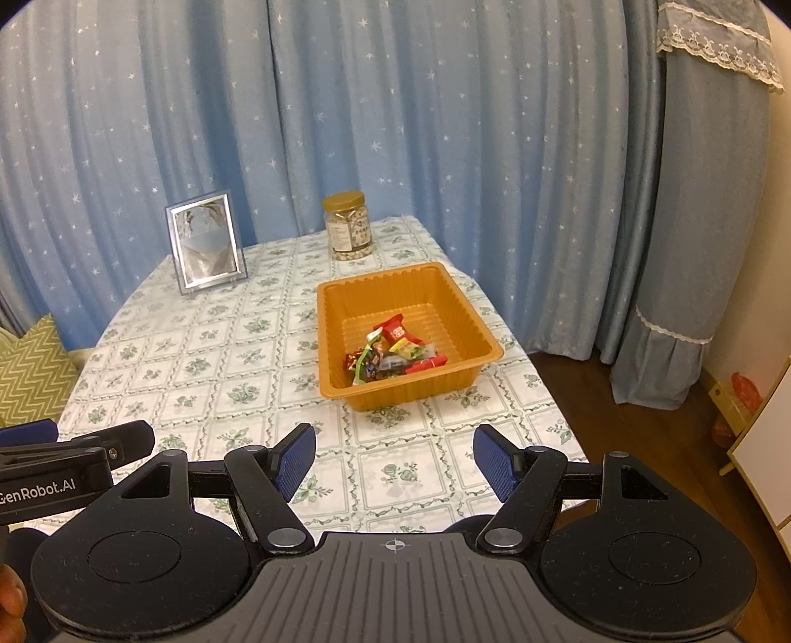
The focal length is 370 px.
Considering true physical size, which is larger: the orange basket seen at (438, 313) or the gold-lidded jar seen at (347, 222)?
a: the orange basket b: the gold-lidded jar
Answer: a
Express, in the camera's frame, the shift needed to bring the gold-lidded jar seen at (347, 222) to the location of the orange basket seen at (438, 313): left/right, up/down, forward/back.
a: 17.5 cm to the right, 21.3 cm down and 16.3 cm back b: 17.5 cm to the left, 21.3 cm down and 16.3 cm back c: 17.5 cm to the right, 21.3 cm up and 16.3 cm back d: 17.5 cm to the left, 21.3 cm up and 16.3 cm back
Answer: a
